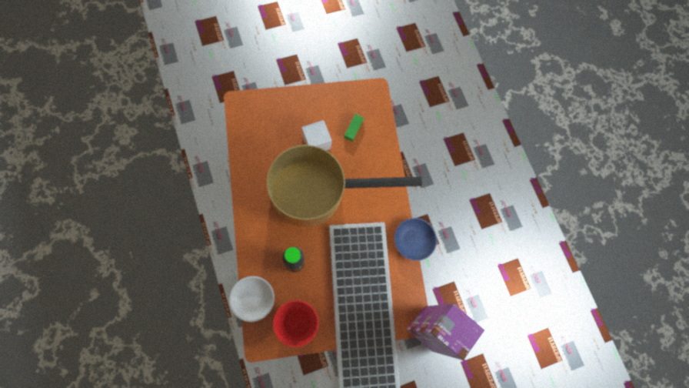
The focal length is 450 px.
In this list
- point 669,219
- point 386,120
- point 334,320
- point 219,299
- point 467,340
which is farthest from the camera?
point 669,219

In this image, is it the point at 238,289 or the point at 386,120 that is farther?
the point at 386,120

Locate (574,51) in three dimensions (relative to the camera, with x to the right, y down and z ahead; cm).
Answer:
(107.7, -66.7, 211.7)

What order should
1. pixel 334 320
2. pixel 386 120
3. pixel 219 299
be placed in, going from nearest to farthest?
pixel 334 320 → pixel 386 120 → pixel 219 299

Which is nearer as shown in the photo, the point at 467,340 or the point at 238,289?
the point at 467,340

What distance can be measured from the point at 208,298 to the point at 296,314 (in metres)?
0.829

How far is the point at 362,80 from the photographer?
1.164m

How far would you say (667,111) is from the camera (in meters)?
2.069

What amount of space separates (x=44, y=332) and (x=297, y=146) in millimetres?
1312

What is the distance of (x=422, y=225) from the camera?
41.84 inches

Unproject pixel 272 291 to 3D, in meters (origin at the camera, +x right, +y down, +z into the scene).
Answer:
(-0.157, 0.213, 0.990)

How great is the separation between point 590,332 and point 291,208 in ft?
2.451

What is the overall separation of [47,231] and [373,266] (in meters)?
1.390

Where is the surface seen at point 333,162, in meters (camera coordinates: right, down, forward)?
(-0.025, -0.072, 1.026)

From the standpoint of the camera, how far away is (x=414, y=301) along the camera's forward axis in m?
1.027

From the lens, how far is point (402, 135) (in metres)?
1.132

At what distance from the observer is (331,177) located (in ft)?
3.560

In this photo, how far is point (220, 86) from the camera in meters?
1.130

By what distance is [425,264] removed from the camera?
1.052 m

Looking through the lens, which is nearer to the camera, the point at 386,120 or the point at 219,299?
the point at 386,120

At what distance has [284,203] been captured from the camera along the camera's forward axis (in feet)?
3.478

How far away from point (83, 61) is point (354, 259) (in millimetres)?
1608

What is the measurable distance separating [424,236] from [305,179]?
12.29 inches
